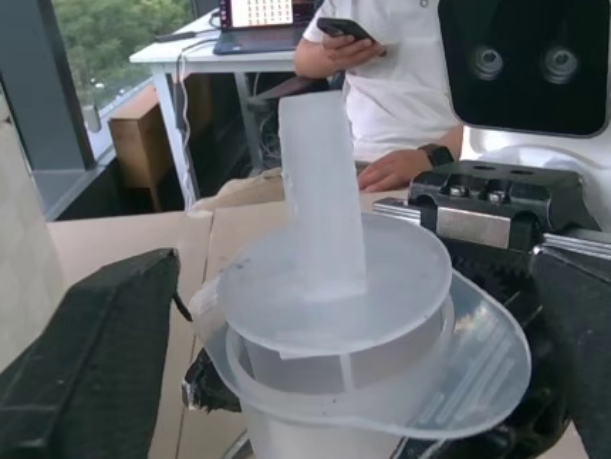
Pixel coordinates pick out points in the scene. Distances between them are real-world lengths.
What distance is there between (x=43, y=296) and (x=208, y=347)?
0.346 metres

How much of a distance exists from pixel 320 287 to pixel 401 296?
0.047ft

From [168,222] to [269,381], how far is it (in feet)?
1.669

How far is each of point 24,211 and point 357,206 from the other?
355mm

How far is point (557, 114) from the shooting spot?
5.22 inches

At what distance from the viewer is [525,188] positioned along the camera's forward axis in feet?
0.441

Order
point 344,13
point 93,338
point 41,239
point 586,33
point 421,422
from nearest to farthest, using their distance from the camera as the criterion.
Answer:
point 93,338 < point 421,422 < point 586,33 < point 41,239 < point 344,13

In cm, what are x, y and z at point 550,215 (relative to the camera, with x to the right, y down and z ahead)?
(5.7, -0.3, 13.0)

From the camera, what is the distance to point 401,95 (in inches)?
38.61

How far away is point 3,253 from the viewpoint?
14.17 inches

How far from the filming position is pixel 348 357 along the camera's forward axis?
0.300 feet

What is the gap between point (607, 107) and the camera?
0.416 ft

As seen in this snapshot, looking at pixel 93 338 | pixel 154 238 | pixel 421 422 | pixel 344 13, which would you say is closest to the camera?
pixel 93 338

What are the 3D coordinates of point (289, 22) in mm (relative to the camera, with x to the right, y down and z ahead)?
(-41, -508, 1370)

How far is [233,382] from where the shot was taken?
0.345 ft

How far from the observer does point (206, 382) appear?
13.1cm

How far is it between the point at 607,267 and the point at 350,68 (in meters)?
1.001

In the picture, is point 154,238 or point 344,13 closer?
point 154,238

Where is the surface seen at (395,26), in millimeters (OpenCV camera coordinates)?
(162, -367, 1011)

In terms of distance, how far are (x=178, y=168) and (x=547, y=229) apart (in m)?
1.313

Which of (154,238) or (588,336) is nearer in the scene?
(588,336)

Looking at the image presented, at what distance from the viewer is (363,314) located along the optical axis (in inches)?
3.72

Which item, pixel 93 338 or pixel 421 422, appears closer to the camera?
pixel 93 338
